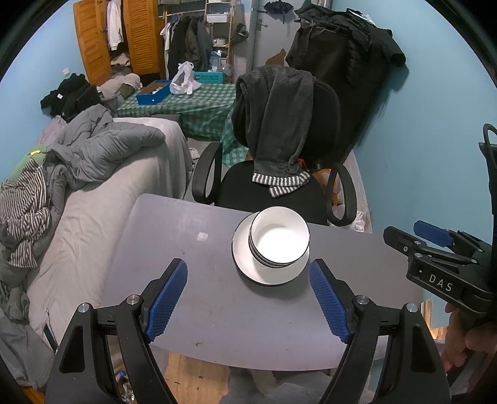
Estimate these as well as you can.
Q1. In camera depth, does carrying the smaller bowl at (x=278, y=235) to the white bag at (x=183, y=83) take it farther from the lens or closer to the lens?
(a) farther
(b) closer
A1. a

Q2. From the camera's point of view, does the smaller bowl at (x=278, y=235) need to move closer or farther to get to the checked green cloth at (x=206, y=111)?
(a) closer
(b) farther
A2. b

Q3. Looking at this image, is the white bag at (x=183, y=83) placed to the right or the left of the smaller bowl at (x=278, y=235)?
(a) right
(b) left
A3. b

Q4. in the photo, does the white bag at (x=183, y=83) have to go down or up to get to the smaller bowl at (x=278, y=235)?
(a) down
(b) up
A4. a

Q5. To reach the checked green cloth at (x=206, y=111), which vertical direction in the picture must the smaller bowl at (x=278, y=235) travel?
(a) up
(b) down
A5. a

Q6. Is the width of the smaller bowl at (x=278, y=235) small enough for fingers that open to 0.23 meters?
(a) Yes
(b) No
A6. a

